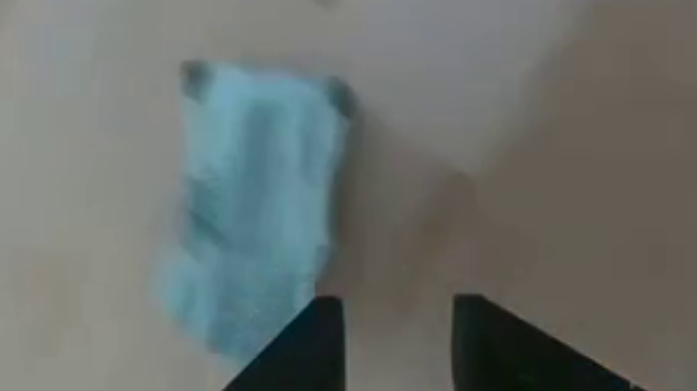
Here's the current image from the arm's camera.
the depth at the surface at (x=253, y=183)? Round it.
0.14 m
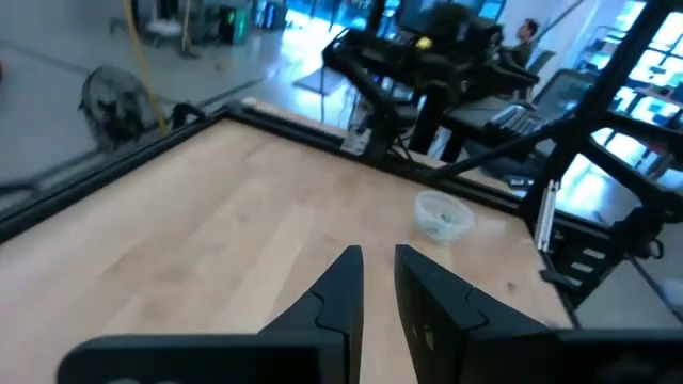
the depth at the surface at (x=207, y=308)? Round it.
0.39 m
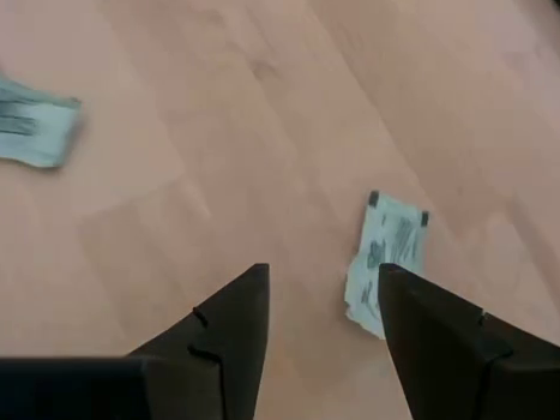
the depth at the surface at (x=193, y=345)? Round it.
0.06 m
